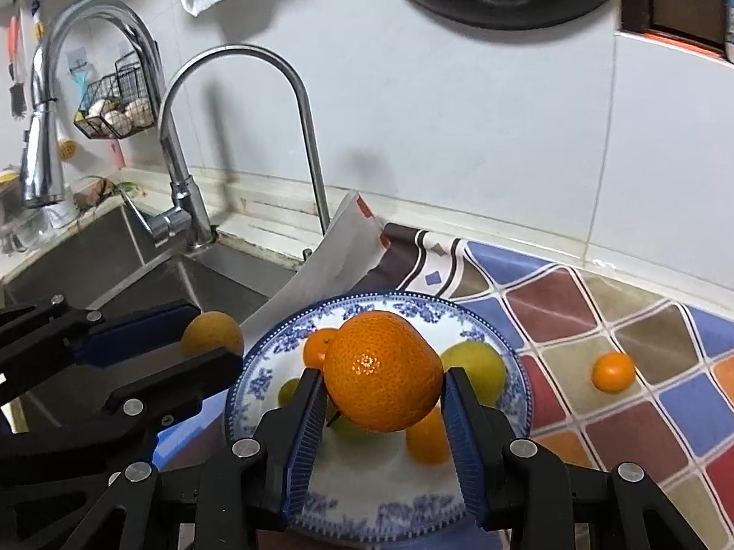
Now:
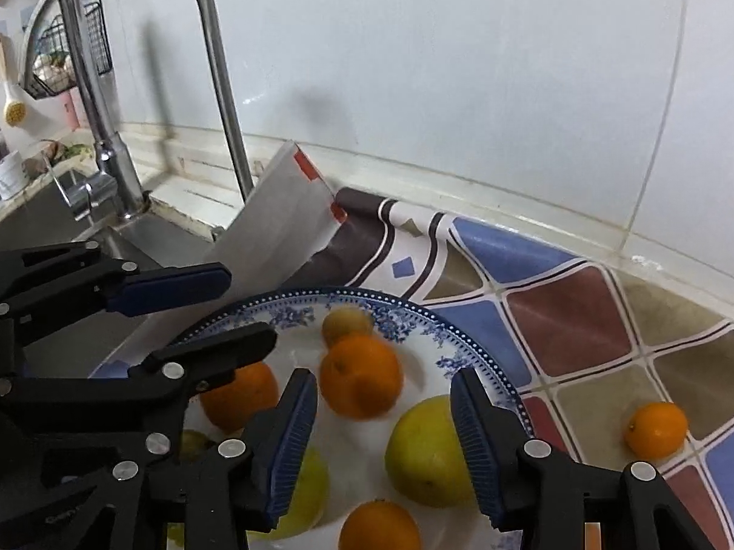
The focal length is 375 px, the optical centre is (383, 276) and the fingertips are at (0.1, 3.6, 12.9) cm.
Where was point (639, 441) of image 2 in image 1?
[601, 379]
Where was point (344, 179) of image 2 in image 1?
[389, 217]
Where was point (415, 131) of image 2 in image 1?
[436, 181]
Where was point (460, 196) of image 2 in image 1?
[469, 226]
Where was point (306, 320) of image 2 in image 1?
[369, 312]
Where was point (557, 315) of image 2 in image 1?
[541, 304]
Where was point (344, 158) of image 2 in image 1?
[388, 202]
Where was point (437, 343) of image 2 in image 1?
[459, 322]
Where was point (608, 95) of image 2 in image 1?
[564, 151]
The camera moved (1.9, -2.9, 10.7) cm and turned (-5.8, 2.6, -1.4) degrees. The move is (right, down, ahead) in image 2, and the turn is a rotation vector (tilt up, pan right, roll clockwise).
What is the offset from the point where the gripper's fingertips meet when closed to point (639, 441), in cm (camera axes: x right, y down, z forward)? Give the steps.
Same point in image 1: (601, 379)
Lens distortion: too large to triangulate
Depth by eye ≈ 14.3 cm
Right of the camera ≈ 13.0 cm
Down from the camera ≈ 8.4 cm
Offset = (right, down, depth) − fingertips = (13.0, 8.4, 14.3) − (0.1, 3.6, 12.9) = (12.9, 4.8, 1.4) cm
Would closing now pinch that exact spot? no
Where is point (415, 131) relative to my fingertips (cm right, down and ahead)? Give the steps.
Same point in image 1: (436, 181)
Lens distortion: too large to triangulate
Depth by eye ≈ 23.8 cm
Right of the camera ≈ 2.2 cm
Down from the camera ≈ -9.7 cm
Offset = (right, down, depth) − fingertips = (2.2, -9.7, 23.8) − (0.1, 3.6, 12.9) = (2.1, -13.3, 10.9) cm
Would closing now pinch that exact spot? no
